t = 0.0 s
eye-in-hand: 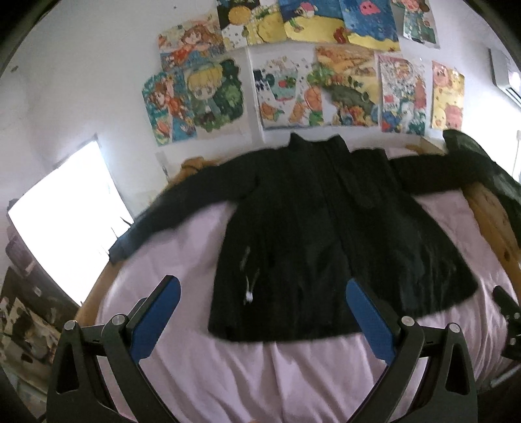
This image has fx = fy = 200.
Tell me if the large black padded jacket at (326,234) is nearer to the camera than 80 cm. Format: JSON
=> {"result": true}
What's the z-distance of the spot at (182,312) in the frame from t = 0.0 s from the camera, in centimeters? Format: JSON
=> {"result_cm": 26}
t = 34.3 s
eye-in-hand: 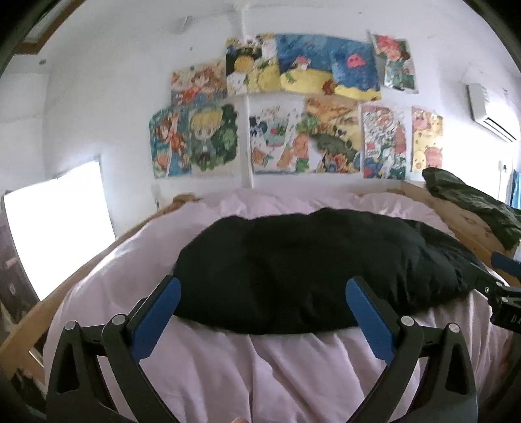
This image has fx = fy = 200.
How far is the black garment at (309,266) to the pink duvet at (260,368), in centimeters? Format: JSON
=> {"result_cm": 13}
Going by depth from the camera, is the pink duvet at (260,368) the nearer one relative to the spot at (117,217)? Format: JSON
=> {"result": true}
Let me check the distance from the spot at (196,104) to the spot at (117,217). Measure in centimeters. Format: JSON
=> {"result_cm": 92}
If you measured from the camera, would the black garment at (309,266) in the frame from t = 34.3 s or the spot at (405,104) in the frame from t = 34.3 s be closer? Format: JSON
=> {"result": "black garment at (309,266) in the frame from t = 34.3 s"}
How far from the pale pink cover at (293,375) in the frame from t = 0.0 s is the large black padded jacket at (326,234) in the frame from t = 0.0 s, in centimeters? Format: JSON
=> {"result_cm": 24}
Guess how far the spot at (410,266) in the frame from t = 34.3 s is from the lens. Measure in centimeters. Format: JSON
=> {"result_cm": 20}
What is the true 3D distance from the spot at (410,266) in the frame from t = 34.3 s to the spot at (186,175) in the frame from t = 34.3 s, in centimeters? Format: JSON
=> {"result_cm": 99}
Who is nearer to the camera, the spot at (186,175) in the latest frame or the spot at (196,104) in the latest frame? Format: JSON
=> {"result": "spot at (196,104) in the latest frame"}
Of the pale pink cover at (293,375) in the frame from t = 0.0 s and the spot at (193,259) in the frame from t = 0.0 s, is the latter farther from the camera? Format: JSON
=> {"result": true}
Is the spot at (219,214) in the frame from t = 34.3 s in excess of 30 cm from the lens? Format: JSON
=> {"result": true}
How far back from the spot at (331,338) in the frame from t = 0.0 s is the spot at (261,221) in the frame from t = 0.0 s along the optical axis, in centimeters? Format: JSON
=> {"result_cm": 18}
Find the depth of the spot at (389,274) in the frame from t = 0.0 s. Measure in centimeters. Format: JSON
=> {"result_cm": 24}
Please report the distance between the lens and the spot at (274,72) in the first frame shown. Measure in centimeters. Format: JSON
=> {"result_cm": 64}
